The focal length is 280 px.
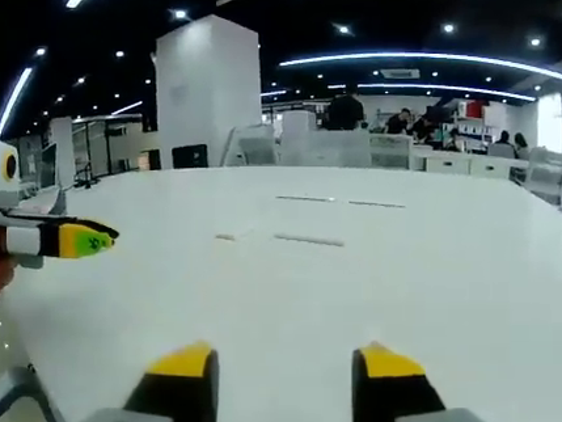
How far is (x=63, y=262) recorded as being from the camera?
32.7 cm

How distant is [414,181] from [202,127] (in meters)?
2.647

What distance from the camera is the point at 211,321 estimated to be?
0.712 ft

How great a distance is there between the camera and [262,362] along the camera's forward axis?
0.560ft

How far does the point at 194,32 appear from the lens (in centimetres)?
265.7

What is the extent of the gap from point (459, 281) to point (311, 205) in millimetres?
375

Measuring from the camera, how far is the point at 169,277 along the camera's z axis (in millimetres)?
296

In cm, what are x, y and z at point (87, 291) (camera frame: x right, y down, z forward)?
(-22.6, 9.2, 25.4)

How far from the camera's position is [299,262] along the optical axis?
0.324 metres

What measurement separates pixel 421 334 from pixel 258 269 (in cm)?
19.1

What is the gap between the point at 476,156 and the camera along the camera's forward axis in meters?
2.047

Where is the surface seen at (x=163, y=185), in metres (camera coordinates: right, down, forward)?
(-0.466, -0.103, 1.022)

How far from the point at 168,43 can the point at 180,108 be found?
932mm

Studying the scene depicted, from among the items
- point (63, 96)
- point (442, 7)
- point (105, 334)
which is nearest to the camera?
point (105, 334)

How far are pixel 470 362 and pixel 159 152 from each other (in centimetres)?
391.5

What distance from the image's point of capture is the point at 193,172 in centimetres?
139.5

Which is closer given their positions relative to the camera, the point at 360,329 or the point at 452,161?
the point at 360,329

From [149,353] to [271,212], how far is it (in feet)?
1.275

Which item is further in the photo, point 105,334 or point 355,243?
point 355,243

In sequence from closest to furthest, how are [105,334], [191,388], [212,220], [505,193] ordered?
[191,388]
[105,334]
[212,220]
[505,193]

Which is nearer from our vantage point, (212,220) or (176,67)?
(212,220)

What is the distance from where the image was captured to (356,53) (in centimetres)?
439.5

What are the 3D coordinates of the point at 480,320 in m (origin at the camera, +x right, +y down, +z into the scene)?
(0.171, 0.093, 0.178)
